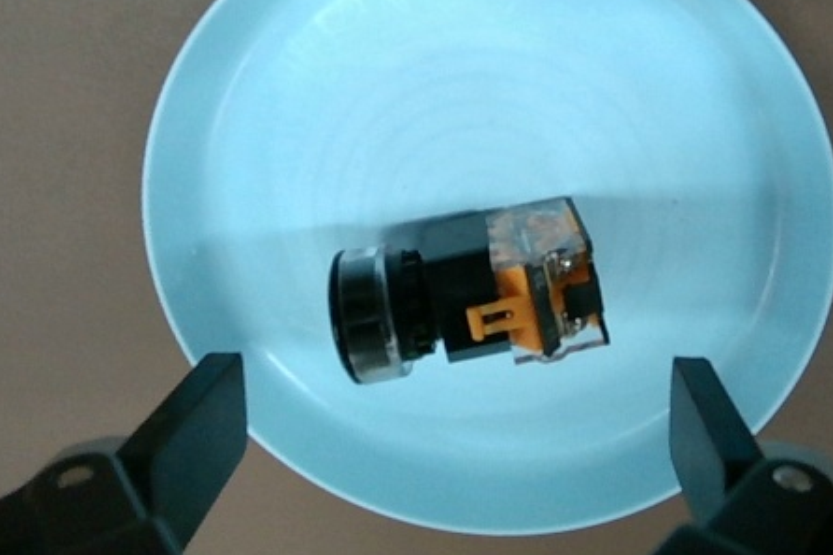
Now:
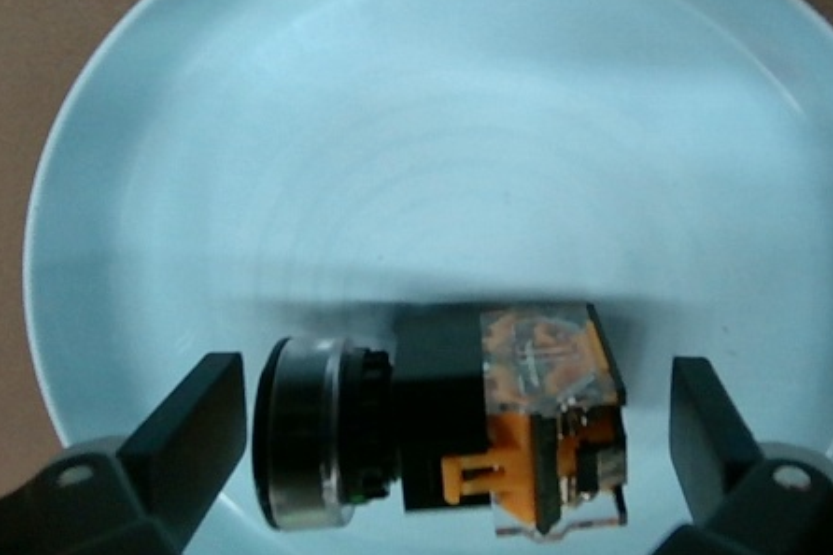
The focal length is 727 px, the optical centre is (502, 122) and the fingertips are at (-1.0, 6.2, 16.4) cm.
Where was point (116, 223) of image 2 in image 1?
[205, 190]
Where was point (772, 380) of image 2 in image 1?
[715, 238]
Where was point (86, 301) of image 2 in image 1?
[192, 251]
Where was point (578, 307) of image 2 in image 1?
[558, 200]
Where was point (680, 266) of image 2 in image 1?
[633, 159]
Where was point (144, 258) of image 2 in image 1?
[229, 214]
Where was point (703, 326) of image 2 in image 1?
[655, 200]
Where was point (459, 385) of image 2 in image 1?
[471, 257]
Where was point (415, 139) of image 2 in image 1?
[419, 90]
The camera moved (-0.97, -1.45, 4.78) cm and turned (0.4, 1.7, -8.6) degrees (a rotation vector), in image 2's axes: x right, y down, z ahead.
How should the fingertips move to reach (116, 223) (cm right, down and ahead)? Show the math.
Same point in image 1: (205, 190)
Lens distortion: small
Corrected for the turn = (205, 190) rotated by (-0.4, -1.7, 8.6) degrees = (172, 149)
Parallax in y = 149 - 223 = -74 px
Pixels from centre = 149 - 122 = 27 px
Depth = (focal length * move down - pixels from centre * move ahead) / parallax = (727 * (-1.45) - 27 * 4.78) / (-74) = (-1054.15 - 129.06) / (-74) = -1183.21 / (-74) = 16.0 cm
Right of the camera = (x - centre x) * depth / focal length = (116 - 502) * 16.0 / 727 = -8.5 cm
Down from the camera = (y - centre y) * depth / focal length = (223 - 122) * 16.0 / 727 = 2.2 cm
From the fingertips = (right, down, depth) - fingertips = (-8.5, 2.2, 16.0) - (-1.0, 6.2, 16.4) = (-7.5, -4.0, -0.4) cm
Would the fingertips close on that exact spot? no
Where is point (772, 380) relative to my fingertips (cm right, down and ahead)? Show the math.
Same point in image 1: (715, 238)
Lens distortion: small
Corrected for the turn = (715, 238) rotated by (-0.4, -1.7, 8.6) degrees = (672, 271)
Parallax in y = 271 - 380 = -109 px
Pixels from centre = 271 - 122 = 149 px
Depth = (focal length * move down - pixels from centre * move ahead) / parallax = (727 * (-1.45) - 149 * 4.78) / (-109) = (-1054.15 - 712.22) / (-109) = -1766.37 / (-109) = 16.2 cm
Right of the camera = (x - centre x) * depth / focal length = (772 - 502) * 16.2 / 727 = 6.0 cm
Down from the camera = (y - centre y) * depth / focal length = (380 - 122) * 16.2 / 727 = 5.7 cm
From the fingertips = (right, down, depth) - fingertips = (6.0, 5.7, 16.2) - (-1.0, 6.2, 16.4) = (7.0, -0.5, -0.2) cm
Would the fingertips close on that exact spot? no
